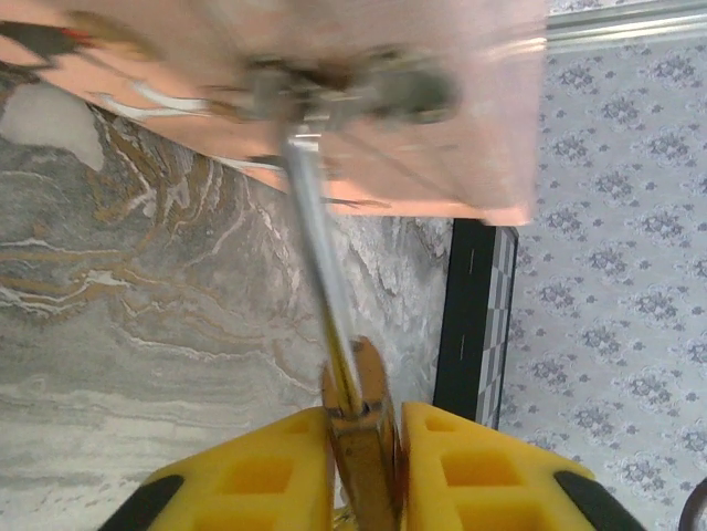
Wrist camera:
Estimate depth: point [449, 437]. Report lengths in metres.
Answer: Around 0.074 m.
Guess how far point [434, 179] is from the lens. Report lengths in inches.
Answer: Around 4.3 in.
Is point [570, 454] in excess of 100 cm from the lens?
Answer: Nope.
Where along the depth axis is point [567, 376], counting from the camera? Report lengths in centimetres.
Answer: Around 63.3 cm.
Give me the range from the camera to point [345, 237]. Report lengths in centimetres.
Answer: Around 22.0 cm.
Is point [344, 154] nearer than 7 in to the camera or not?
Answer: Yep.
